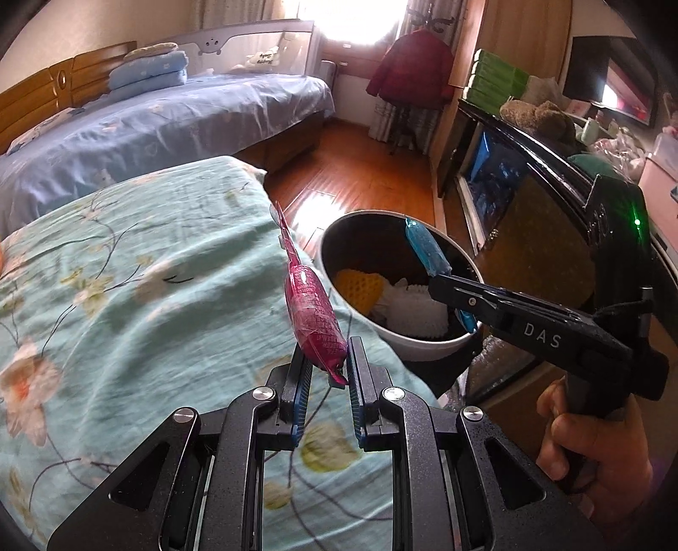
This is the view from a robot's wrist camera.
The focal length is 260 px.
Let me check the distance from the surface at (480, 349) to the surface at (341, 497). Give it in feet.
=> About 0.7 feet.
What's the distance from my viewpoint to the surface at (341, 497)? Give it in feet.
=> About 0.3 feet.
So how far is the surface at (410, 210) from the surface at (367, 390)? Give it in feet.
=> About 4.4 feet.
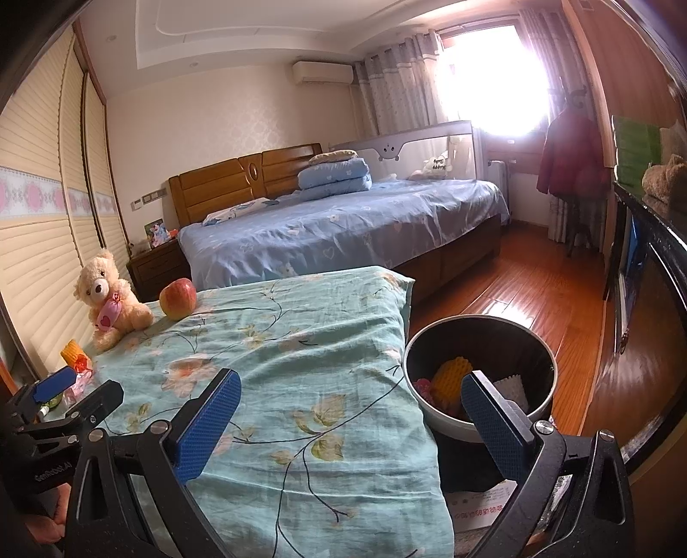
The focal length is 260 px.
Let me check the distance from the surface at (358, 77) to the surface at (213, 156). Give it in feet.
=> About 7.0 feet.
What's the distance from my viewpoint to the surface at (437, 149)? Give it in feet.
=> About 5.9 feet.
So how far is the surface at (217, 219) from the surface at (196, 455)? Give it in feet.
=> About 7.4 feet.
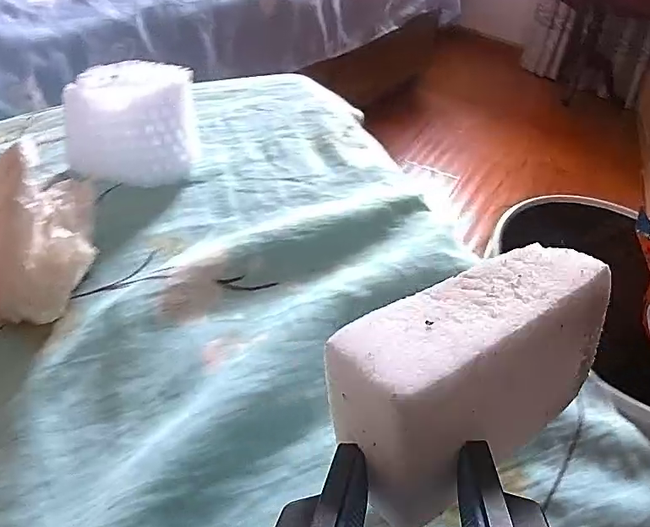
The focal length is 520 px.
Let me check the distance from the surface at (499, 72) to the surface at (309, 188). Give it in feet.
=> About 6.9 feet.
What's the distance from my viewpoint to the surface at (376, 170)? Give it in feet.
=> About 1.0 feet.
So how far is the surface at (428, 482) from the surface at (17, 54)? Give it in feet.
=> About 1.8 feet.
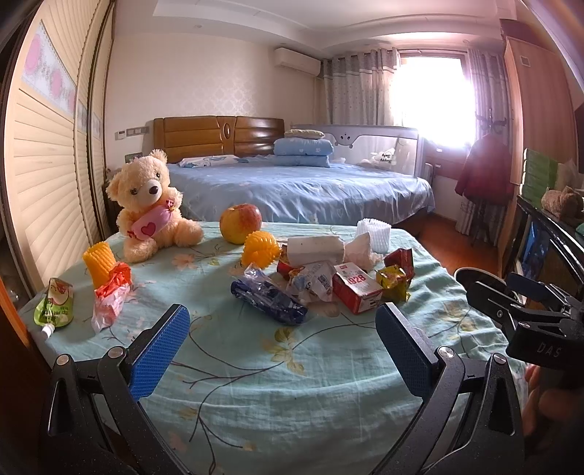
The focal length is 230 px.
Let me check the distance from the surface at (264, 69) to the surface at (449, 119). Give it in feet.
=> About 8.2 feet.
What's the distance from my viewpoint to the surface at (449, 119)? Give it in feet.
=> About 5.9 feet.
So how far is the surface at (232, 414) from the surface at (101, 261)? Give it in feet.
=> About 1.0 feet.
